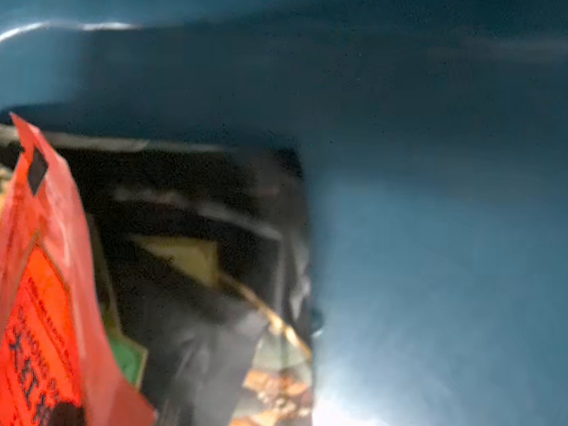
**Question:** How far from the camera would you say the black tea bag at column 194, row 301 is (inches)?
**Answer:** The depth is 5.0 in.

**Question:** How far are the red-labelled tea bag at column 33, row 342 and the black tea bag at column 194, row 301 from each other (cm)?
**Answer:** I'd say 3.9 cm.

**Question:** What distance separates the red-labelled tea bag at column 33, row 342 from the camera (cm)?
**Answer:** Roughly 9.9 cm.

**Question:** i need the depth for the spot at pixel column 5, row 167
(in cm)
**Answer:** It's about 13.2 cm away.

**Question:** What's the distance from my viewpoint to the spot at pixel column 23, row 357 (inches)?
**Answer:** Around 4.0 in.

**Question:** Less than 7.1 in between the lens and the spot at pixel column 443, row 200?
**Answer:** yep

